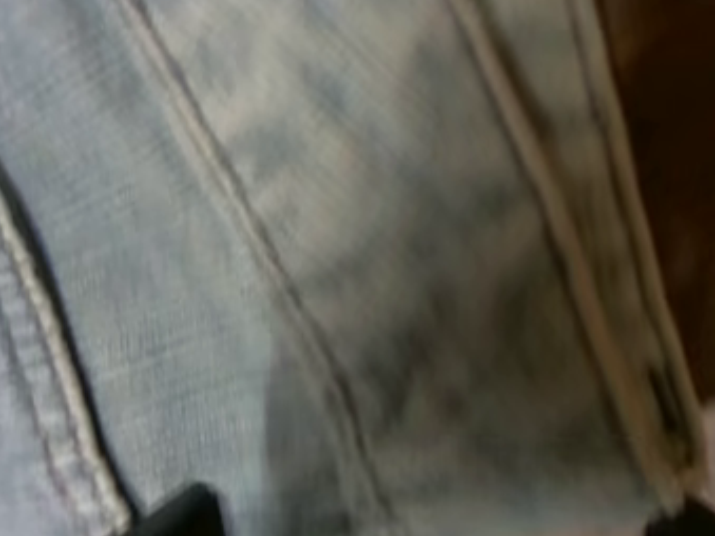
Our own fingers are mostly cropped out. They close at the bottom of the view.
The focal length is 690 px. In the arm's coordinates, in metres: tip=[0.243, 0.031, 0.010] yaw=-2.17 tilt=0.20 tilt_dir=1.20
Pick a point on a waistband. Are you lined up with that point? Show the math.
Waistband: at (610, 317)
Spot straight below the gripper: (456, 428)
Offset right in the image ≈ 0.022 m
Offset up in the image ≈ 0.022 m
Image right, in the arm's axes = (cos(yaw), sin(yaw)) = (cos(-2.17), sin(-2.17)) = (-0.564, -0.826)
Image up, in the arm's axes = (-sin(yaw), cos(yaw)) = (0.826, -0.564)
Move = offset right * image right + offset up * image up = 0.022 * (-0.564, -0.826) + 0.022 * (0.826, -0.564) = (0.006, -0.031) m
Target = tip + move = (0.243, 0.031) + (0.006, -0.031) = (0.249, 0.000) m
Length of the move = sqrt(0.006^2 + (-0.031)^2) = 0.032 m
Lined up (within 0.02 m)? 0.032 >= 0.02, so no
